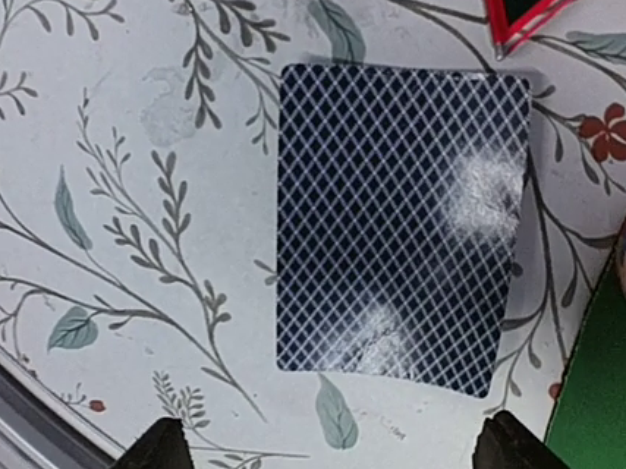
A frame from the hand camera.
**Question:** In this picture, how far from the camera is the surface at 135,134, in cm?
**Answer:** Around 13.9 centimeters.

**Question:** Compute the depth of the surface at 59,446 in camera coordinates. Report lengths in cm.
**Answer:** Around 19.5 centimeters.

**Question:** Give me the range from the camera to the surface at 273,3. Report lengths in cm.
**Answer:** Around 11.9 centimeters.

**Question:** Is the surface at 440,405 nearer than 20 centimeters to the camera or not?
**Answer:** Yes.

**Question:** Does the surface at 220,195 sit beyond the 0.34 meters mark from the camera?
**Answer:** No.

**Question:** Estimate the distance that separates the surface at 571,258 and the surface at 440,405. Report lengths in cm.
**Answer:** Around 5.6 centimeters.

